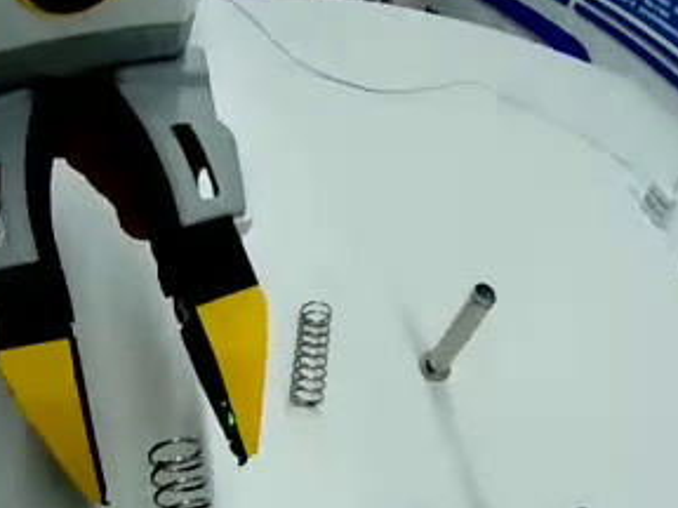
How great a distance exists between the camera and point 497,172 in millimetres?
410

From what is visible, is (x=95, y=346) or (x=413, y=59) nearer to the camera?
(x=95, y=346)

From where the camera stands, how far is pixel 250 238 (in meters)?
0.277

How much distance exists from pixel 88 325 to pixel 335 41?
0.468m

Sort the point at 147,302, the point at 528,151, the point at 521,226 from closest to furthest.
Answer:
the point at 147,302 → the point at 521,226 → the point at 528,151

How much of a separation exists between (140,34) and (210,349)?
3.70 inches

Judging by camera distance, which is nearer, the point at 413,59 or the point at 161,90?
the point at 161,90

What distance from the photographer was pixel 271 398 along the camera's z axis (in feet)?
0.684

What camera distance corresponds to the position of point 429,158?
1.289 feet

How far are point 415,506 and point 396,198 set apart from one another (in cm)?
20.7

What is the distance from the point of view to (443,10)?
3523 mm

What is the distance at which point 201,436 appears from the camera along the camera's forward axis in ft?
0.612

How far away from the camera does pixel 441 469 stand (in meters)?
0.205

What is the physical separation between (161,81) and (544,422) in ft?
0.771

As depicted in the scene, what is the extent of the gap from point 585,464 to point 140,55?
271mm

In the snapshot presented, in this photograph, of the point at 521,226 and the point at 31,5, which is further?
the point at 521,226

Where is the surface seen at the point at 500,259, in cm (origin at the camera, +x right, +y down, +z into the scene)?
(10.9, 0.0, 32.3)

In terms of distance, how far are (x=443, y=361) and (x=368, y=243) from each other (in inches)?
3.65

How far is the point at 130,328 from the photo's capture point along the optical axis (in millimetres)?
215

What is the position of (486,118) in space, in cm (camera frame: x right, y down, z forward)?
(15.7, -14.3, 49.3)

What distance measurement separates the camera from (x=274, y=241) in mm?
280

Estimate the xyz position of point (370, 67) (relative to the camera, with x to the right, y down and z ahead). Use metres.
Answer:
(0.043, -0.202, 0.514)

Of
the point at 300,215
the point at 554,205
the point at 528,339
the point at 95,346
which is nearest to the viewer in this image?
the point at 95,346
